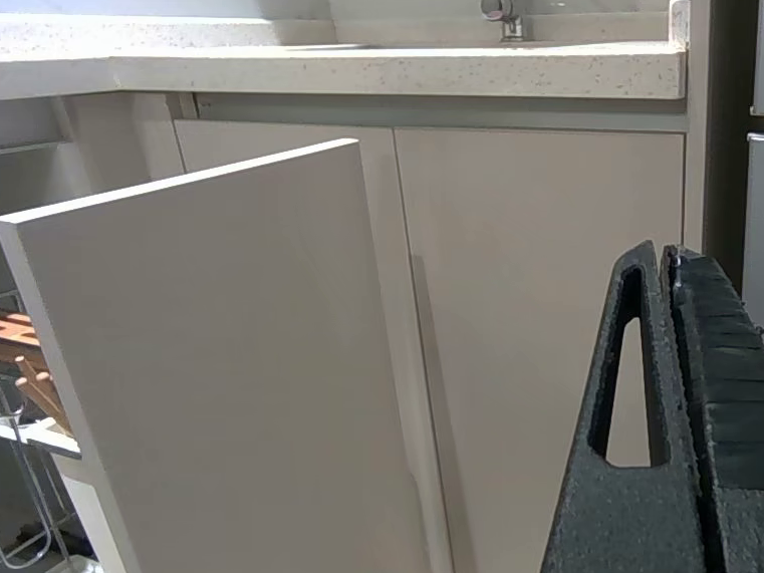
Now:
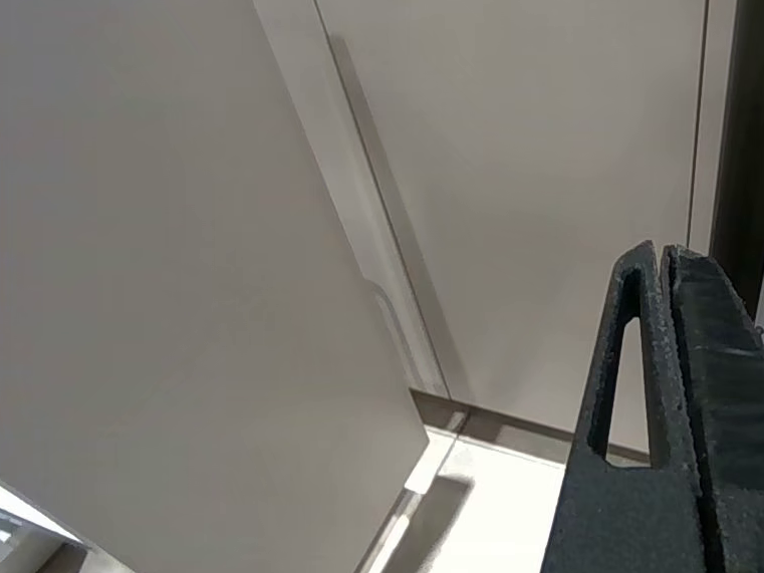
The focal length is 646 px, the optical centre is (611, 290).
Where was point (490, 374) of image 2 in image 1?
[501, 568]
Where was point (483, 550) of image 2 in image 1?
out of view
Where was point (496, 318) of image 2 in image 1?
[513, 503]
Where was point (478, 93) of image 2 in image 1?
[517, 300]
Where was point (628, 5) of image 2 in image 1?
[628, 235]
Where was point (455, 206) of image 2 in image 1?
[489, 394]
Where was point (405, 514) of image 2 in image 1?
out of view
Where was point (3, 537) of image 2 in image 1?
out of view
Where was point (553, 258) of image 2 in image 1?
[567, 438]
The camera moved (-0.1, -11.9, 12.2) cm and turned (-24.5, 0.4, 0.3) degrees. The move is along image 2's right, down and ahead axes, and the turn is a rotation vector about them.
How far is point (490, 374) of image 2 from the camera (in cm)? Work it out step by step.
In image 1: (501, 568)
Lens distortion: small
Corrected for the turn = (501, 568) rotated by (24.5, -0.4, -0.3) degrees = (506, 277)
Parallax in y = 277 - 374 = -97 px
Pixels from centre = 277 - 290 = -13 px
Depth = (focal length · move down - pixels from centre · move ahead) / parallax = (646 · (-11.9) - (-13) · 12.2) / (-97) = (-7687.4 - (-158.6)) / (-97) = -7528.8 / (-97) = 77.6 cm
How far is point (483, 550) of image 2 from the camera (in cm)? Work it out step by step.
In image 1: out of view, so can't triangulate
Depth ≈ 80.6 cm
